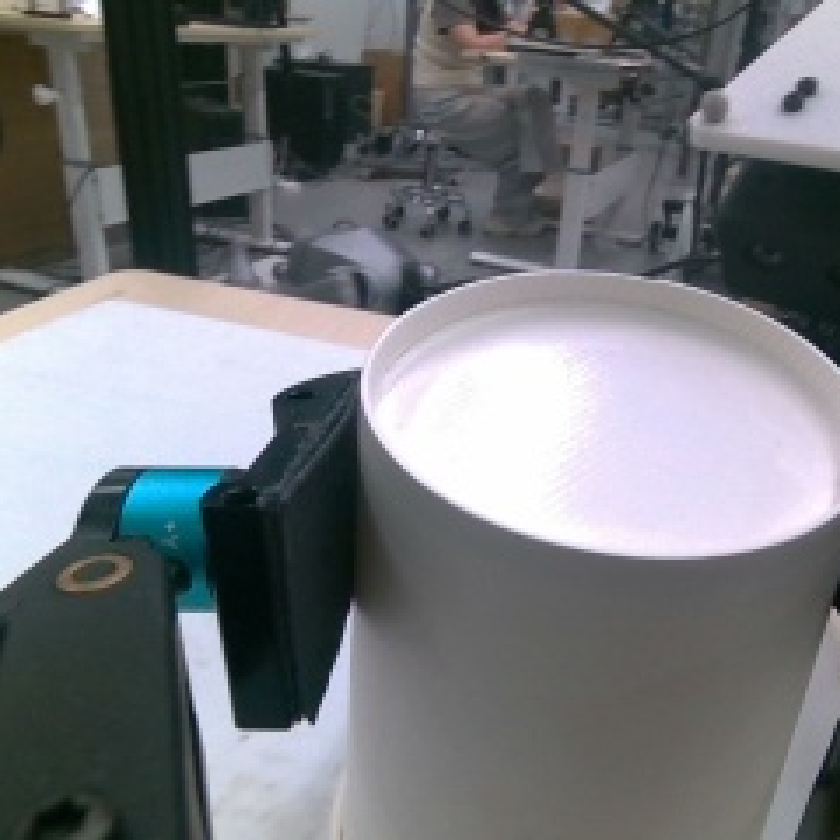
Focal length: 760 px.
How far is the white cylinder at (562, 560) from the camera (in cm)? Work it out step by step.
Physical size: about 5.2 cm
Edges: (360, 550), (836, 574)
Size in pixels = sqrt((836 - 360)^2 + (574 - 550)^2) = 477 px
Depth = focal length * physical size / size in pixels = 760 * 5.2 / 477 = 8.3 cm
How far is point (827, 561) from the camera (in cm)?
7.9
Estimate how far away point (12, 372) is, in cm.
44.8
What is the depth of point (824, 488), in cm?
8.3
